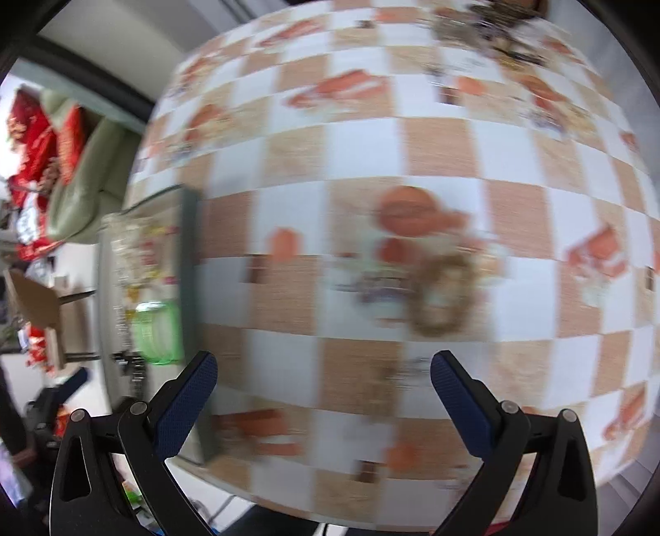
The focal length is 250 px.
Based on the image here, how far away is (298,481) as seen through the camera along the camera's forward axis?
19.1 centimetres

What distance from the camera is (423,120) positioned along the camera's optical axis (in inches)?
7.11

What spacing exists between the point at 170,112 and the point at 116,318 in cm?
33.8

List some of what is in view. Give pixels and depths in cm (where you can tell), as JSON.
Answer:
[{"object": "brown ring-shaped bracelet", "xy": [444, 293]}, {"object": "tray", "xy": [187, 264], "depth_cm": 21.9}]

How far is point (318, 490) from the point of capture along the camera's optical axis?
184 millimetres

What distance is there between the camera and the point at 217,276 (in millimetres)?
230

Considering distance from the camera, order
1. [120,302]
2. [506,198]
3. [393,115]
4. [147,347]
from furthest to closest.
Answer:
[120,302]
[147,347]
[393,115]
[506,198]

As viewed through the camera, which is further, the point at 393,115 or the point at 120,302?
the point at 120,302

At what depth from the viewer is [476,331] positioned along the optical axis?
16.1 centimetres

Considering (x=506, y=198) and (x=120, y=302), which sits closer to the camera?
(x=506, y=198)

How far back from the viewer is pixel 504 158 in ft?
0.518

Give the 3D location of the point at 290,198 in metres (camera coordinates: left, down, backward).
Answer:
(0.029, -0.073, -0.212)

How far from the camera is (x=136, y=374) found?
251 mm

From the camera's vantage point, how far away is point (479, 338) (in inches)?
6.30

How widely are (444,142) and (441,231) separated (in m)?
0.082

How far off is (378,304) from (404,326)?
25 mm

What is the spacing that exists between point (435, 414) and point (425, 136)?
0.229 meters

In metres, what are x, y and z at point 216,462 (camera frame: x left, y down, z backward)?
(0.123, 0.208, -0.218)
